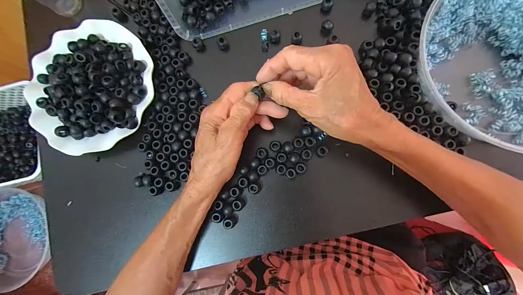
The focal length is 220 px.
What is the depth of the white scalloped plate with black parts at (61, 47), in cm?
29.3
